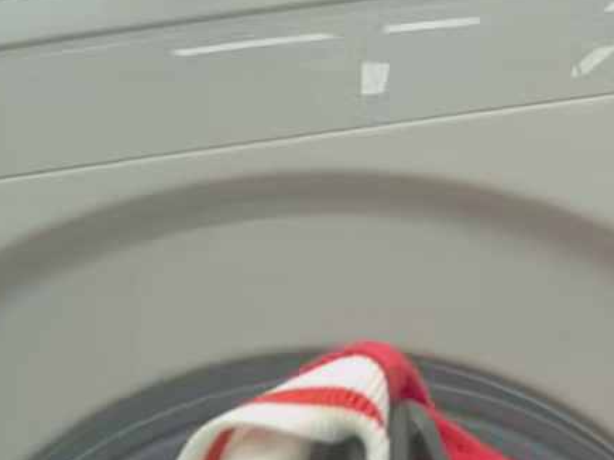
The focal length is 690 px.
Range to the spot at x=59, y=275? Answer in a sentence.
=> From the viewpoint of this photo, the spot at x=59, y=275 is 23.2 cm away.
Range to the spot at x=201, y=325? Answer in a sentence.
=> From the viewpoint of this photo, the spot at x=201, y=325 is 23.1 cm away.
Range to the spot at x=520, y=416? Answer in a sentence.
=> From the viewpoint of this photo, the spot at x=520, y=416 is 22.3 cm away.
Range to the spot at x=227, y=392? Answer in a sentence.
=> From the viewpoint of this photo, the spot at x=227, y=392 is 23.1 cm away.
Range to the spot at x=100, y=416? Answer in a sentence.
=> From the viewpoint of this photo, the spot at x=100, y=416 is 23.3 cm away.
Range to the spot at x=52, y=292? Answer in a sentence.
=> From the viewpoint of this photo, the spot at x=52, y=292 is 23.3 cm away.
